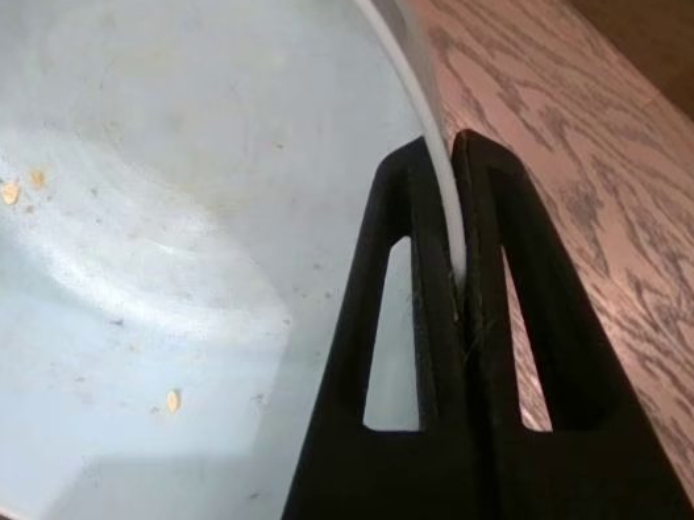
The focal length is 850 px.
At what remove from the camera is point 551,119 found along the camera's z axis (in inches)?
29.97

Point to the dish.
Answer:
[34, 156]

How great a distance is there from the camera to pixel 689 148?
74.8 centimetres

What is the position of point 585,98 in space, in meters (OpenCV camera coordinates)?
(0.220, -0.149, 0.763)

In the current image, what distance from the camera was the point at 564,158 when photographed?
75.3 centimetres

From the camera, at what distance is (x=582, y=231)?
739mm

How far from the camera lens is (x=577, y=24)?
0.78 metres

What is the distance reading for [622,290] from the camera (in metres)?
0.73

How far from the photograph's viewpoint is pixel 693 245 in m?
0.73

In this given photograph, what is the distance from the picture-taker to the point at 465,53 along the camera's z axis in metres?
0.78
